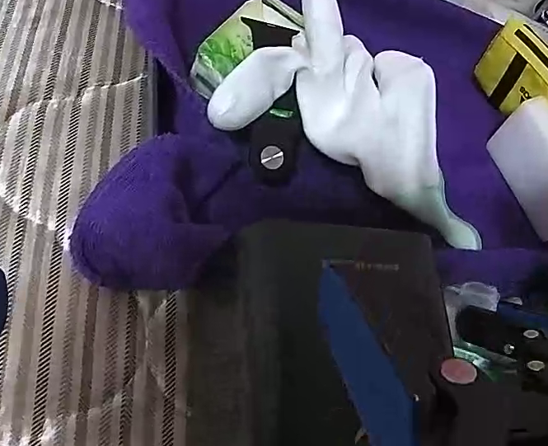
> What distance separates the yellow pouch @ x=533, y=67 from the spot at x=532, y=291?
0.146 meters
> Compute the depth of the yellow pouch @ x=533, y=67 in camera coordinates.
The camera is 0.303 meters from the yellow pouch @ x=533, y=67.
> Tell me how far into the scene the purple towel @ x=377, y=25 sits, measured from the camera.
It's roughly 0.333 meters from the lens.
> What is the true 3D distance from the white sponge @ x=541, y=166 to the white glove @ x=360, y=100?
I'd say 0.161 meters.
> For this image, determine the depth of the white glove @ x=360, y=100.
It's 0.216 meters away.
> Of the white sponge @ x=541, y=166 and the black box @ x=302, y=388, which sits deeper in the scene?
That would be the white sponge.
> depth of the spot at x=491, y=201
0.307 meters, roughly.
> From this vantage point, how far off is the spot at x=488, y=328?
0.227 meters, roughly.
